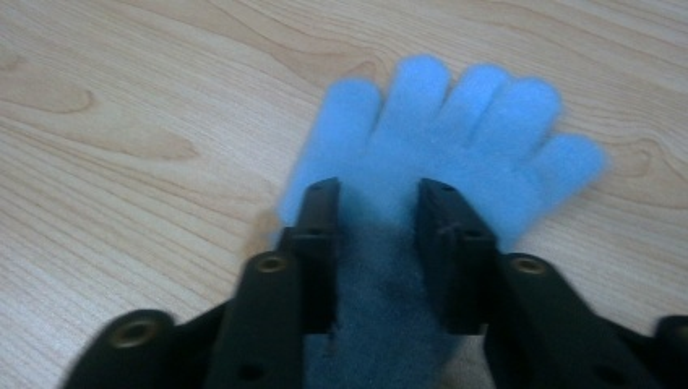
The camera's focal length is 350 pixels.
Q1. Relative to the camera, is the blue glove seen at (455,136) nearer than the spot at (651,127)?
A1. Yes.

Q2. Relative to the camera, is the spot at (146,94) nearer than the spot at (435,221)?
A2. No.

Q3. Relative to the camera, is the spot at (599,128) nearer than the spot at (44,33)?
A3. Yes.

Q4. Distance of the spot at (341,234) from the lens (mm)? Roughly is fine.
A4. 92 millimeters.

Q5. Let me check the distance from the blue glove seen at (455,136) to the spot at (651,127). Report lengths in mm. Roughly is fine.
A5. 81 millimeters.

